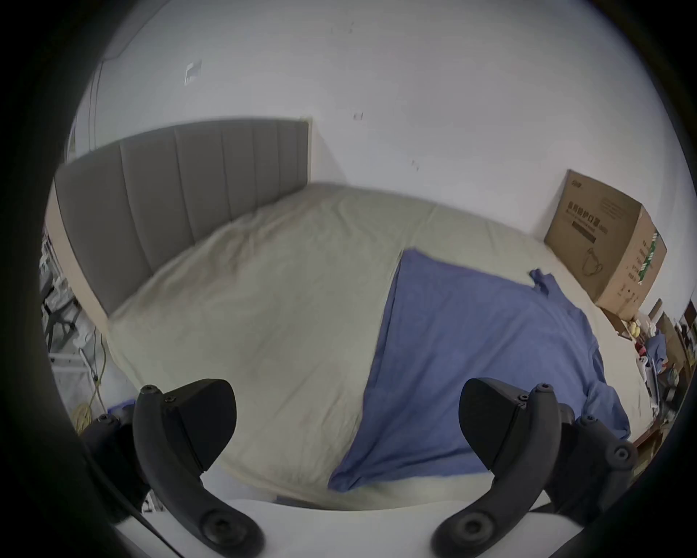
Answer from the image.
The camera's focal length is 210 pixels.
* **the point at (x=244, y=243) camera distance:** 0.521 metres.
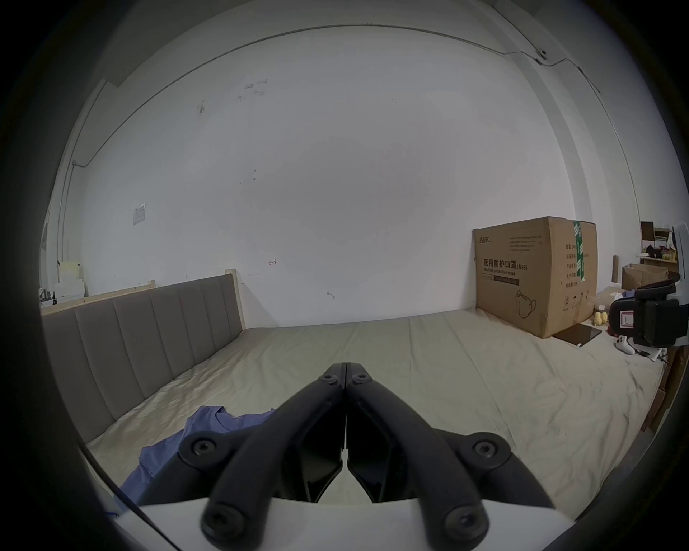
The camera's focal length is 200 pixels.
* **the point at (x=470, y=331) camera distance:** 0.794 metres.
